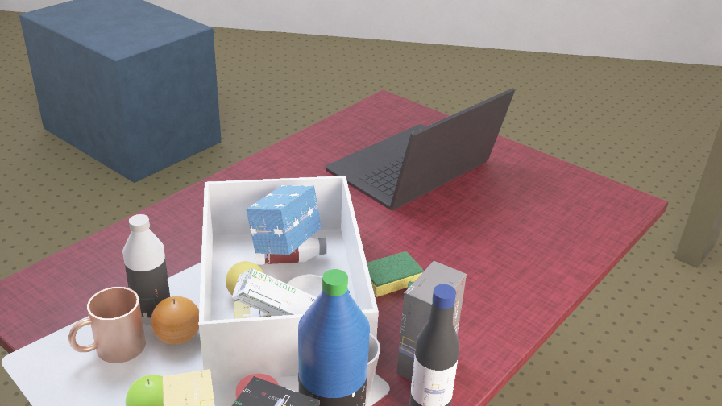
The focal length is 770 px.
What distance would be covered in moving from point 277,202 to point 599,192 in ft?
2.439

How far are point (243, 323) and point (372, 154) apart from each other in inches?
28.11

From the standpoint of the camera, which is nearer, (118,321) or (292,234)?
(118,321)

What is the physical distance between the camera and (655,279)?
2.758 m

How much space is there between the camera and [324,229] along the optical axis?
1493 mm

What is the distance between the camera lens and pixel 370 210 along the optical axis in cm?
156.2

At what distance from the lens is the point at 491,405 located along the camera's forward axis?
223.7 centimetres

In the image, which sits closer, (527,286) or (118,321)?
(118,321)

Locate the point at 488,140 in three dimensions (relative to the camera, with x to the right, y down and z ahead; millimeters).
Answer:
(280, -137, 1676)

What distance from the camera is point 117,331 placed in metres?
1.150

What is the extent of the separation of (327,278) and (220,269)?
53.5 centimetres

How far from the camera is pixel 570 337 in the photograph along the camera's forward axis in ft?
8.159

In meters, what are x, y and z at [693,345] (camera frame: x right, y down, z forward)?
(1.076, 0.463, 2.478)

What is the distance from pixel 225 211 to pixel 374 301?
421 mm

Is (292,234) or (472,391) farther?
(292,234)

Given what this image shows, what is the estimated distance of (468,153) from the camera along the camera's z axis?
5.396 feet

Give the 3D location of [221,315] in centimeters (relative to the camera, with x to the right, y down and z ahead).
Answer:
(-23.4, 18.8, 127.9)

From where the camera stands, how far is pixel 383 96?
2.003 meters

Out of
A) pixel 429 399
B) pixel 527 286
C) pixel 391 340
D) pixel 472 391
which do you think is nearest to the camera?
pixel 429 399

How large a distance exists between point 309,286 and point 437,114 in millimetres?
752

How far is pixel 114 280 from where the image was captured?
1.350 meters

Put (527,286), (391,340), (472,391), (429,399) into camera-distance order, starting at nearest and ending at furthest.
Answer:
(429,399) → (472,391) → (391,340) → (527,286)

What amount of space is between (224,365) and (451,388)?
338mm
